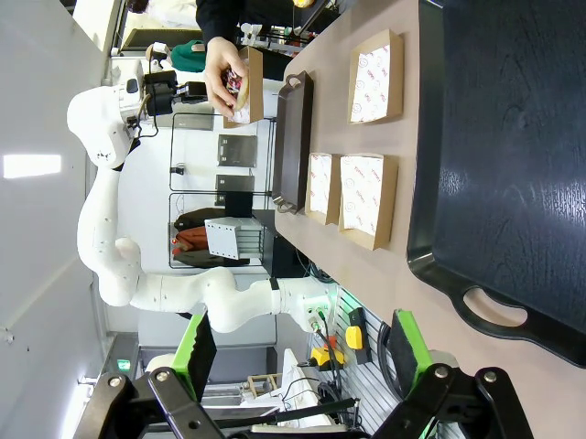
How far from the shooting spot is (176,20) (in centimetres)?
190.6

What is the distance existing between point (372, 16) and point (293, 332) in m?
3.804

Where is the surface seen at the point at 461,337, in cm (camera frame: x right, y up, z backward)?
(19.6, -12.9, -33.9)

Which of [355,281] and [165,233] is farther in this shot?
[165,233]

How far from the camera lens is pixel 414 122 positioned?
0.430 m

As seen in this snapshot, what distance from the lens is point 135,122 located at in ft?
1.939

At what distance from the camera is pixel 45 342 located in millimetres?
2360

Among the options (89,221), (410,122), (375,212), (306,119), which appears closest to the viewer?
(410,122)

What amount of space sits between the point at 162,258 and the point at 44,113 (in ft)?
8.112

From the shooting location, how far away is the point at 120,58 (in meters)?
3.772

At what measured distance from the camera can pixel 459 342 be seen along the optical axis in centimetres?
34.2

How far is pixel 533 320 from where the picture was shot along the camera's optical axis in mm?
235

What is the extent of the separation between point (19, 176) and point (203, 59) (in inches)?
71.15

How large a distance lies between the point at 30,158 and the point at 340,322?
278.8 centimetres

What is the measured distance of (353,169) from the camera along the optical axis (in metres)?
0.552

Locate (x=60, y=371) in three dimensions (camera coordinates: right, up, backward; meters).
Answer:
(-2.412, -1.493, -2.600)

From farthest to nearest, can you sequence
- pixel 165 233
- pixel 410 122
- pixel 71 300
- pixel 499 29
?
pixel 165 233, pixel 71 300, pixel 410 122, pixel 499 29

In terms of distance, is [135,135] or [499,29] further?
[135,135]

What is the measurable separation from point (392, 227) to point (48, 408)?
3423mm

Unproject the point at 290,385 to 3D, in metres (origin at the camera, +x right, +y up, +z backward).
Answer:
(-0.012, -0.583, -1.133)

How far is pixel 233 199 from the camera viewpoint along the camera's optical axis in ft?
8.157

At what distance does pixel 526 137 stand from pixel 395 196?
243mm

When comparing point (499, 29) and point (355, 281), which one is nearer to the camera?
point (499, 29)
